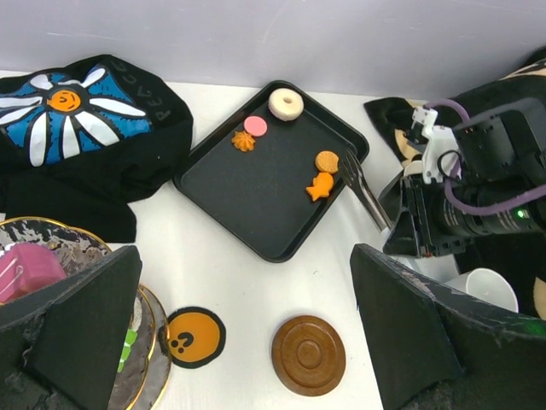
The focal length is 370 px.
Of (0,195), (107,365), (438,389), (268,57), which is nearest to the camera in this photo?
(438,389)

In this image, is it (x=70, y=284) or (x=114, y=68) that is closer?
(x=70, y=284)

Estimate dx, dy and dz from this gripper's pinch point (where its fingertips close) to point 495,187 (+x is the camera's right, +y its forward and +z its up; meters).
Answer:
(0.224, 0.216, 0.036)

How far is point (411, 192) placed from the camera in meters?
0.442

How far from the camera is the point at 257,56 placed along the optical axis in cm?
68.1

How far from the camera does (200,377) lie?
1.580 ft

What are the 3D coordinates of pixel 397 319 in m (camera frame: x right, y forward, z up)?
(0.035, 0.105, -0.032)

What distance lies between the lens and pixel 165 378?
0.437 metres

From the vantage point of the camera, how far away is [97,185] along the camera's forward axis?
0.520m

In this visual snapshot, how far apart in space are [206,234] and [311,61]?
39.4 centimetres

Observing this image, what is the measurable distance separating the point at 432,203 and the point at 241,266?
0.285m

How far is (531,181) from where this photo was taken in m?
0.334

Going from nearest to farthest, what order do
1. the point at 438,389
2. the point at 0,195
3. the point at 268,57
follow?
the point at 438,389 → the point at 0,195 → the point at 268,57

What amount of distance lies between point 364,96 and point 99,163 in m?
0.578

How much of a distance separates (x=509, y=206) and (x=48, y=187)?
55.7 cm

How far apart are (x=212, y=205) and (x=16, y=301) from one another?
51.8 centimetres

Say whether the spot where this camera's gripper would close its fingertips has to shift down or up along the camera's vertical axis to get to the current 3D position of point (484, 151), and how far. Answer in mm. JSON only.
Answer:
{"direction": "up", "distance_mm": 68}

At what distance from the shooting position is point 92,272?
0.106 m

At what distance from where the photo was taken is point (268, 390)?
1.634 feet

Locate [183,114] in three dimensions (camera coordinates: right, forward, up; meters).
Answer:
(-0.149, 0.604, 0.151)

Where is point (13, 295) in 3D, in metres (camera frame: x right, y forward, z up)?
(-0.171, 0.230, -0.059)

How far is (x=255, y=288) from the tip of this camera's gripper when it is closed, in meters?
0.425

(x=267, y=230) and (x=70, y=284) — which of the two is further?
(x=267, y=230)

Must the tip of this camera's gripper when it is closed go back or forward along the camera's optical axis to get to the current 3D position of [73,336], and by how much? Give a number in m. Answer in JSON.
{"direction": "back", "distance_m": 0.061}

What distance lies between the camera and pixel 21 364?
67mm

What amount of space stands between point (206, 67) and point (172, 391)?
54.3 cm
